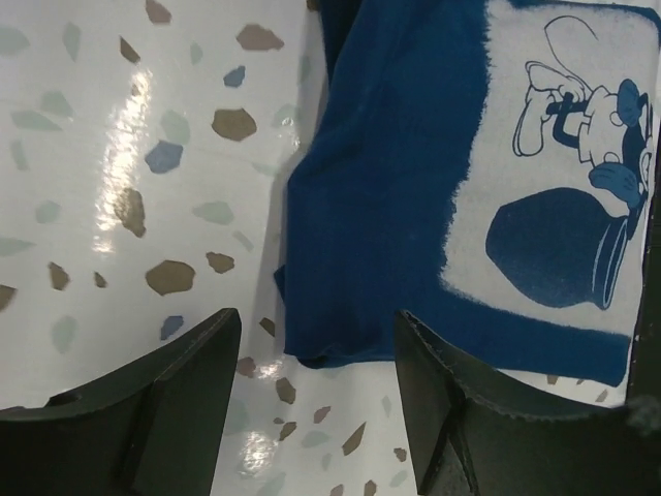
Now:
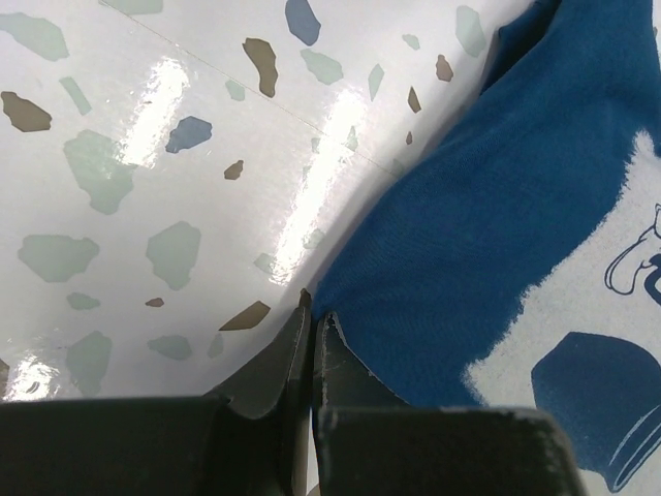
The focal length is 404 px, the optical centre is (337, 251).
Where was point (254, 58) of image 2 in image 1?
out of view
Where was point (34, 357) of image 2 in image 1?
out of view
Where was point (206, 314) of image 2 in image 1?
out of view
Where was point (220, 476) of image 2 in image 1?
on the gripper
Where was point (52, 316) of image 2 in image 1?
out of view
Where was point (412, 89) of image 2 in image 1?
[122, 40]
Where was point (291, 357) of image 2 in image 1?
on the gripper
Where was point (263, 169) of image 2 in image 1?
out of view
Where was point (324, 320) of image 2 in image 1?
on the gripper
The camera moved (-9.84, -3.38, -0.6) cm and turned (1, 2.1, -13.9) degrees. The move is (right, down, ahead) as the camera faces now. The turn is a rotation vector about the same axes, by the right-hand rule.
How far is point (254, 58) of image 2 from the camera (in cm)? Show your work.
Same point in image 1: out of view, so can't triangulate
Estimated depth ≈ 13.4 cm
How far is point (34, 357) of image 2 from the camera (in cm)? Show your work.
Same point in image 1: out of view, so can't triangulate
Estimated depth ≈ 11.8 cm
